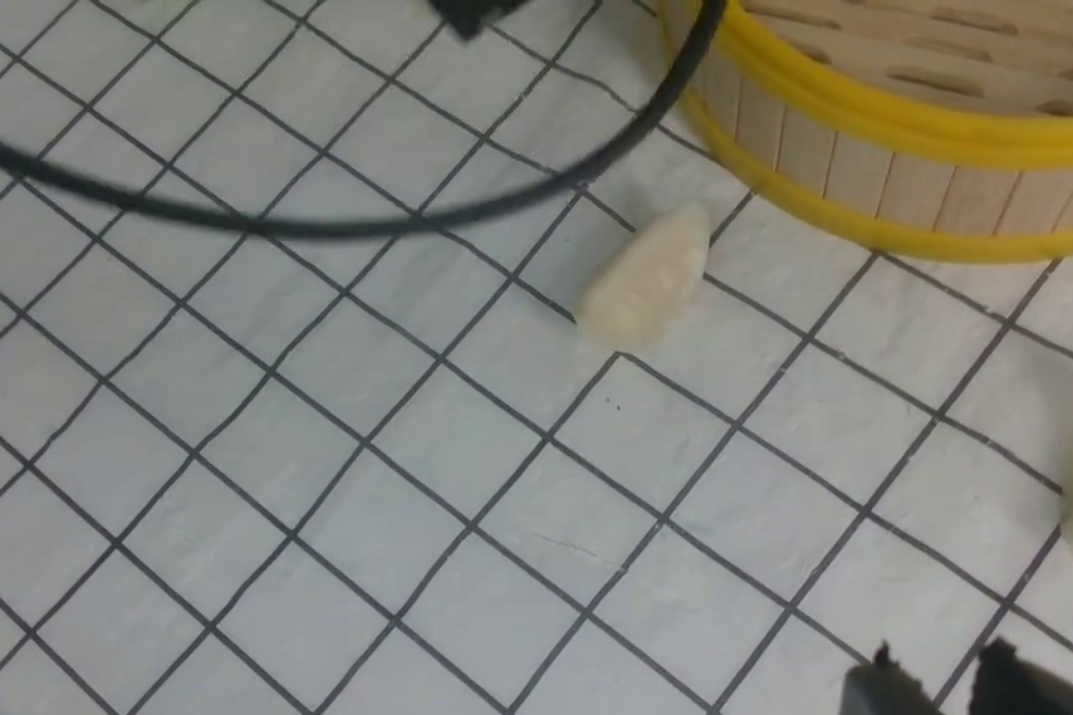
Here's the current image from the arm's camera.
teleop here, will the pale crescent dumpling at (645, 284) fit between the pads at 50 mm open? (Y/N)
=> Y
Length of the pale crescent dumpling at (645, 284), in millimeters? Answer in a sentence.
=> Tip to tip, the pale crescent dumpling at (645, 284) measures about 58 mm.
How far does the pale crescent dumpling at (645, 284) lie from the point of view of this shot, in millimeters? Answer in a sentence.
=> The image puts the pale crescent dumpling at (645, 284) at a depth of 390 mm.
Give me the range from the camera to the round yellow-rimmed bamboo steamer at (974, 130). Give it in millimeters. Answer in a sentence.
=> Looking through the camera, the round yellow-rimmed bamboo steamer at (974, 130) is about 331 mm away.
